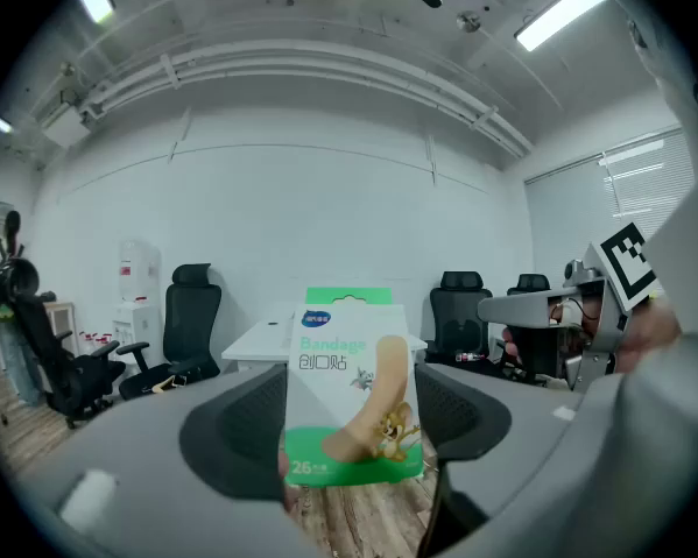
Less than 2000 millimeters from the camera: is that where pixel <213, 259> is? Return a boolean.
true
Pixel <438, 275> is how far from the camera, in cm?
about 149.3 centimeters
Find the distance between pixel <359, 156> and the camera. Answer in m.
about 1.353 meters
